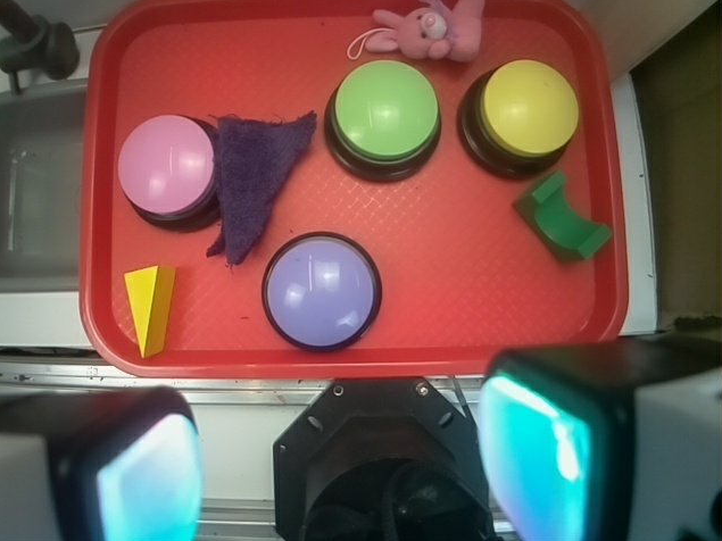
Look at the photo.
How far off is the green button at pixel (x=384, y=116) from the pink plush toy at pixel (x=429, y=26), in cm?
7.8 centimeters.
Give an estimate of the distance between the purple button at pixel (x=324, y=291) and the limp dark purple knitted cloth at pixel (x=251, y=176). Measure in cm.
9.3 centimeters.
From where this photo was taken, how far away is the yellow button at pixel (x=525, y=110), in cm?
26.1 centimeters.
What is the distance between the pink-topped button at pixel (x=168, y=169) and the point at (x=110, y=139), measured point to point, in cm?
7.6 centimeters.
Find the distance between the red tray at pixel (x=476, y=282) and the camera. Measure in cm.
29.0 centimeters.
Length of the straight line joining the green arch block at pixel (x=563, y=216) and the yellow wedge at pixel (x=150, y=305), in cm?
30.9 centimeters.
